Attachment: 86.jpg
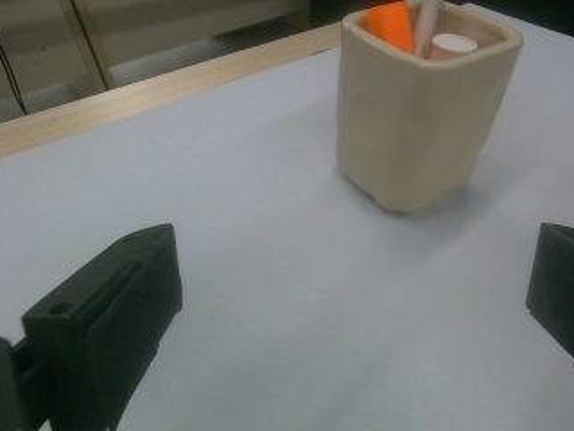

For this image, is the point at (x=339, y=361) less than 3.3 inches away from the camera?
No
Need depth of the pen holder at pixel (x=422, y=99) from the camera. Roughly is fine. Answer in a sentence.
The z-distance from the camera to the pen holder at pixel (x=422, y=99) is 7 inches.
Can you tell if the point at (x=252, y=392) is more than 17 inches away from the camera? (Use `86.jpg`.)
No
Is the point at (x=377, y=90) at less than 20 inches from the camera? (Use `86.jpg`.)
Yes
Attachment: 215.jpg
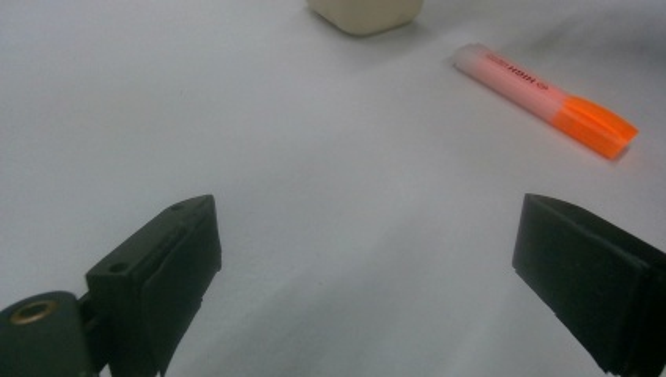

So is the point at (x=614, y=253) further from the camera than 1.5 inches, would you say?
Yes
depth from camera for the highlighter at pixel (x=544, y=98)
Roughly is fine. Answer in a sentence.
The estimated depth of the highlighter at pixel (x=544, y=98) from the camera is 8 inches.
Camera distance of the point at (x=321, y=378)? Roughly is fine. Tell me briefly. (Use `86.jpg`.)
The point at (x=321, y=378) is at a depth of 7 inches.
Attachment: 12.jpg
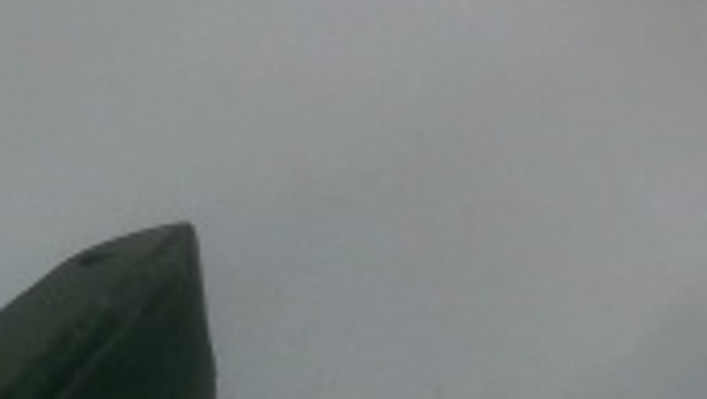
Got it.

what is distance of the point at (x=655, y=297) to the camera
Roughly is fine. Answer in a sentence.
From the look of it, the point at (x=655, y=297) is 6 inches from the camera.
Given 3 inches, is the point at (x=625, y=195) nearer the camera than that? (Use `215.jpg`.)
No
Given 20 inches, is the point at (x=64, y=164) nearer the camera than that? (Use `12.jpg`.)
Yes
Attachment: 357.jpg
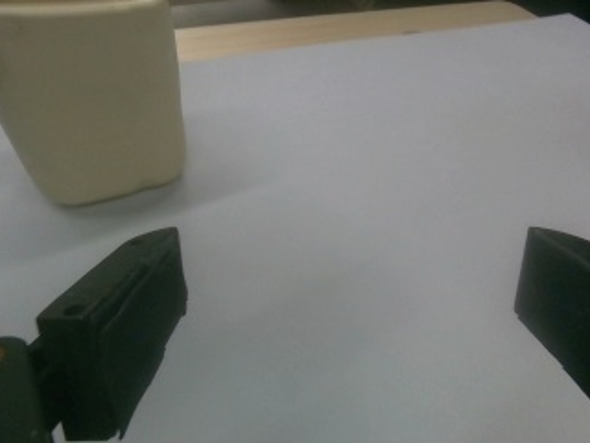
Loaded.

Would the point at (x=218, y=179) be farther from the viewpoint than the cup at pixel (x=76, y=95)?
Yes
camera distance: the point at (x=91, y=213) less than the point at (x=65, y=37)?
No
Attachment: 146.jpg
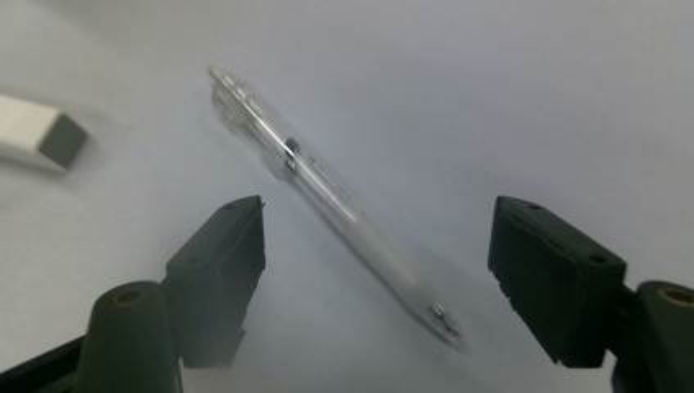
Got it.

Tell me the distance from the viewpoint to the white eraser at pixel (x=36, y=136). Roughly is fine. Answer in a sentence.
The white eraser at pixel (x=36, y=136) appears at a camera distance of 5 inches.
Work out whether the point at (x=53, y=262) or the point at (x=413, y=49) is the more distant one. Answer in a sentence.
Of the pair the point at (x=53, y=262) and the point at (x=413, y=49), the one farther out is the point at (x=413, y=49).
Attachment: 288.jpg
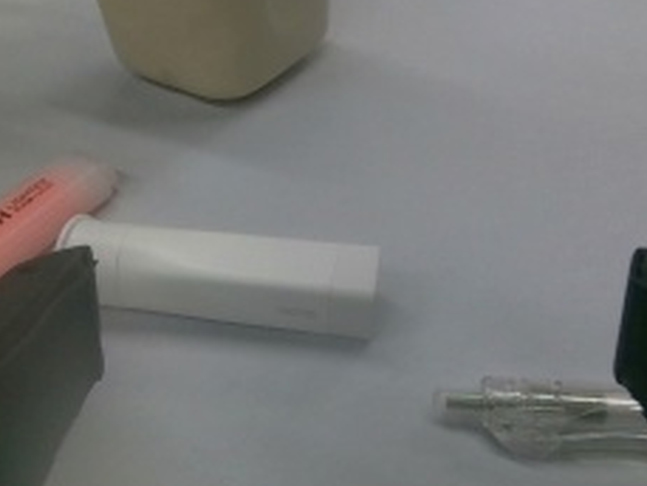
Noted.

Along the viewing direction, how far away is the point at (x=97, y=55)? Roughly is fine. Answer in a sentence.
The camera's distance to the point at (x=97, y=55) comes out to 12 inches.
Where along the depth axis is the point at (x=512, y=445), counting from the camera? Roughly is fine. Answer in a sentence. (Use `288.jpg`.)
Seen from the camera, the point at (x=512, y=445) lies at a depth of 6 inches.
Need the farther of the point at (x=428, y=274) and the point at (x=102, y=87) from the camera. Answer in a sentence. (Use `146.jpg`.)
Between the point at (x=102, y=87) and the point at (x=428, y=274), the one that lies farther from the camera is the point at (x=102, y=87).
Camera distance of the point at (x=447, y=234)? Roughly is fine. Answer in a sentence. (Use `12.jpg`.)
From where the picture was taken, the point at (x=447, y=234) is about 7 inches away.
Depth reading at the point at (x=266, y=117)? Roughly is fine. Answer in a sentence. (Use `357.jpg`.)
The camera's distance to the point at (x=266, y=117) comes out to 12 inches.
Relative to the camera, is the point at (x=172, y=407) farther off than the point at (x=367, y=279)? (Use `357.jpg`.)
No
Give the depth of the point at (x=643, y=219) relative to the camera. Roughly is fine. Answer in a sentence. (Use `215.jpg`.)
The distance between the lens and the point at (x=643, y=219) is 7 inches.
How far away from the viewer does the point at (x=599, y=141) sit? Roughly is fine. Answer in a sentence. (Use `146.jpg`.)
The point at (x=599, y=141) has a depth from the camera of 6 inches.
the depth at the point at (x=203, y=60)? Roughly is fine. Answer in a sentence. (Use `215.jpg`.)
The camera's distance to the point at (x=203, y=60) comes out to 9 inches.
